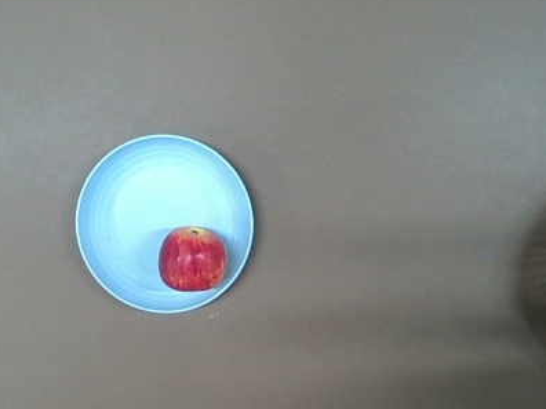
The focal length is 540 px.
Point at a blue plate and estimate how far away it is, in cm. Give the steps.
Location: (134, 208)
Endpoints: (75, 224), (254, 224)
Span in pixels = 254 - 75 = 179 px
Real span: about 20.2 cm
Distance = focal length * real span / span in pixels = 540 * 20.2 / 179 = 60.9 cm
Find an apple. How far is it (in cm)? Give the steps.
Location: (193, 259)
Endpoints: (159, 259), (225, 259)
Span in pixels = 225 - 159 = 66 px
Real span: about 7.0 cm
Distance = focal length * real span / span in pixels = 540 * 7.0 / 66 = 57.3 cm
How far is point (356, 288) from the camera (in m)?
0.619
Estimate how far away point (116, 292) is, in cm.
61.4
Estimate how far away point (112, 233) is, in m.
0.618
